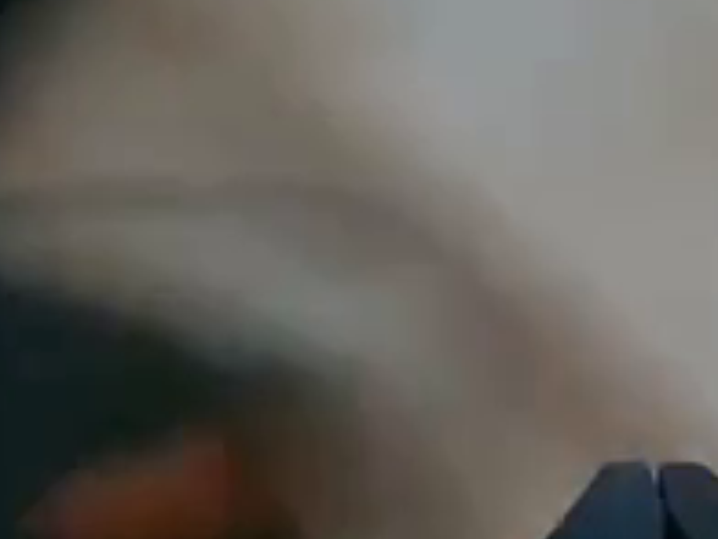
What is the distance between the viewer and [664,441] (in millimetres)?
281

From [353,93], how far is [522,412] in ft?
0.40

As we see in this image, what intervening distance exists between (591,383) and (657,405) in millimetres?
20

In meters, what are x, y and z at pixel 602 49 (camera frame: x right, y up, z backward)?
(0.066, 0.059, -0.318)

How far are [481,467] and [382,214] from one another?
85 millimetres

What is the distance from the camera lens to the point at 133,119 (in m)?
0.45

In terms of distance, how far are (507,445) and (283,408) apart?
0.275ft

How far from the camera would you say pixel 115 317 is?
1.049 feet

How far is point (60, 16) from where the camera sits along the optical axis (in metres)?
0.50

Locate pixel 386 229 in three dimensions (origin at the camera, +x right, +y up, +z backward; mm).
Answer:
(10, 12, -357)

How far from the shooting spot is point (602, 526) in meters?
0.09

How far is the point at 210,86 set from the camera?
42.6 cm

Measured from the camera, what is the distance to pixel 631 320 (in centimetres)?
29.4

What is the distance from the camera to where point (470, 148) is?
34.2 centimetres

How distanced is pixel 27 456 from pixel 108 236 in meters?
0.19

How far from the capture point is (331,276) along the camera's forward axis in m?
0.37

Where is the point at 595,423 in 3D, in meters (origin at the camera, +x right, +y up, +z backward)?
(0.060, -0.039, -0.295)
